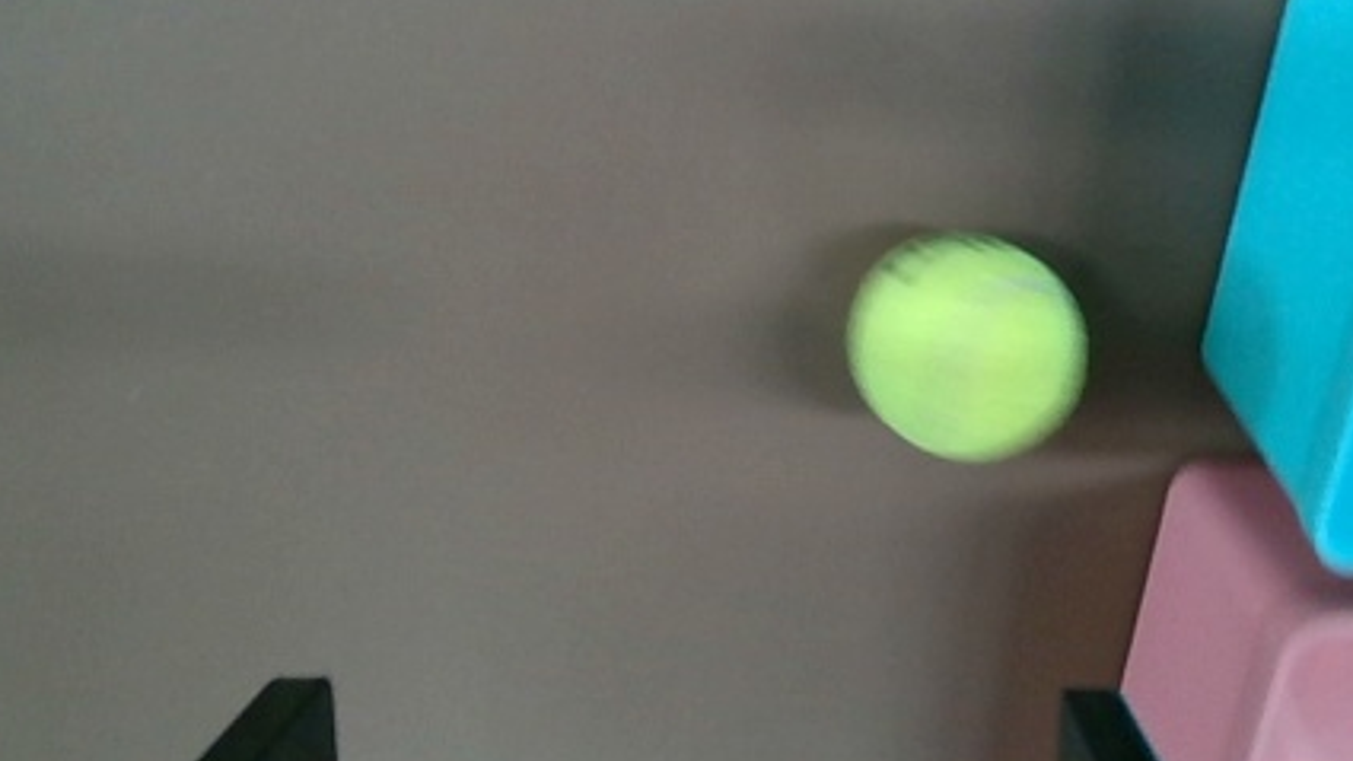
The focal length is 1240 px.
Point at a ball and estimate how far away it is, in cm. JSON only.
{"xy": [966, 342], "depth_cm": 35.6}
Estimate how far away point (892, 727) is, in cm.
47.0
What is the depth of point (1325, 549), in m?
0.320
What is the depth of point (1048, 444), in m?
0.430
